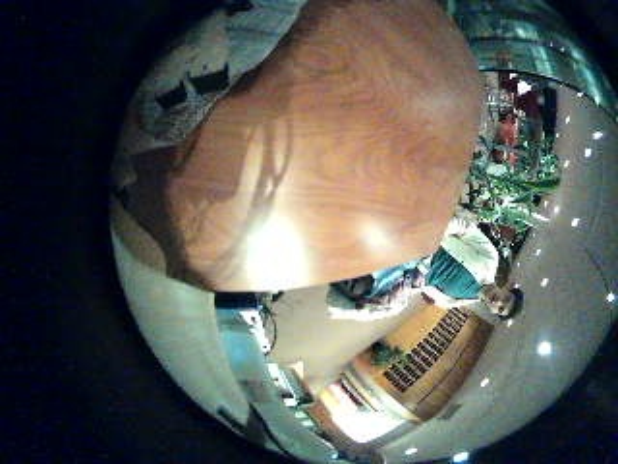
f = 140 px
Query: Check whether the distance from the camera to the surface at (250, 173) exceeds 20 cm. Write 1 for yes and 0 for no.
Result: 0
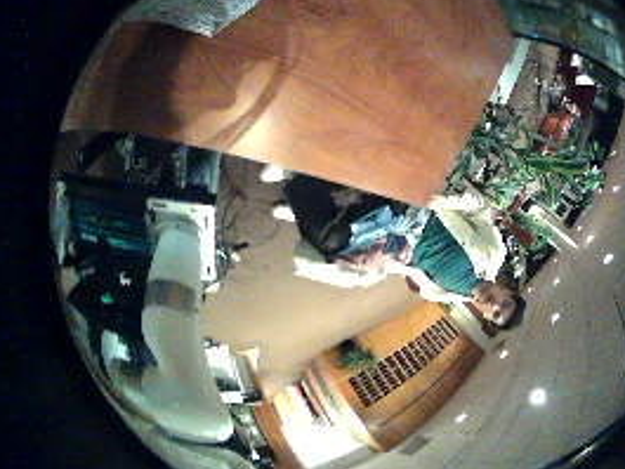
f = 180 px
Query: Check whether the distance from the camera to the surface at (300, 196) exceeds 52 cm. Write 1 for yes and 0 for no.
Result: 1
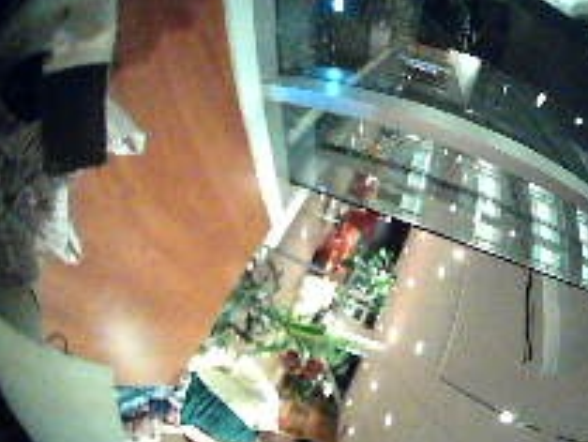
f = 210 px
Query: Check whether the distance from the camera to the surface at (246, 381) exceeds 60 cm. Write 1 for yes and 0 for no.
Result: 1
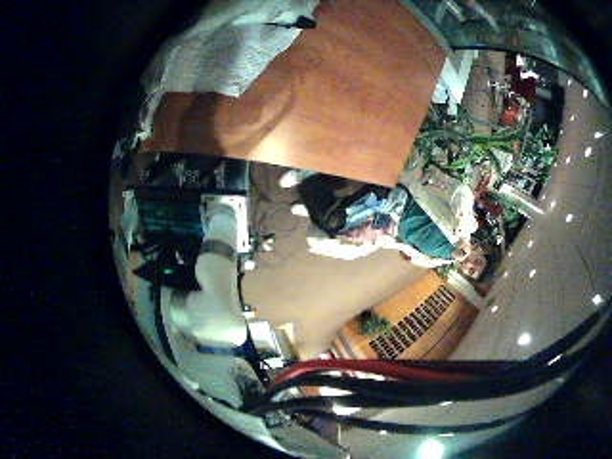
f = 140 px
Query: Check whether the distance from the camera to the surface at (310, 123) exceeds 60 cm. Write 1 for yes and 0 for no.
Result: 0
